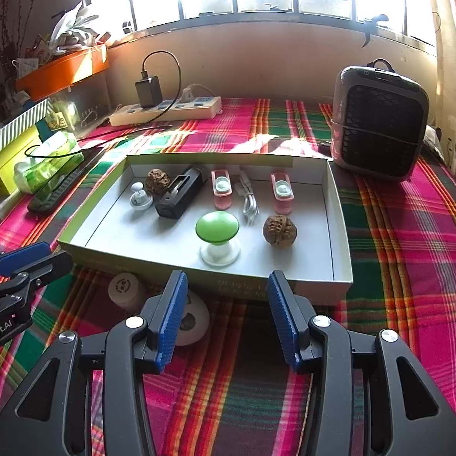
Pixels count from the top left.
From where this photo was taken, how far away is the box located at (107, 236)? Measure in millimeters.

Around 223 mm

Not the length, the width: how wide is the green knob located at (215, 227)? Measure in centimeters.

Around 3.2 cm

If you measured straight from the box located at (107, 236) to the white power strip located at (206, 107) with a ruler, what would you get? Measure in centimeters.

Around 30.6 cm

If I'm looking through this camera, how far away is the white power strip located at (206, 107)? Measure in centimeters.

Around 40.8 cm

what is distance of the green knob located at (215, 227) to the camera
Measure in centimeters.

Around 17.5 cm

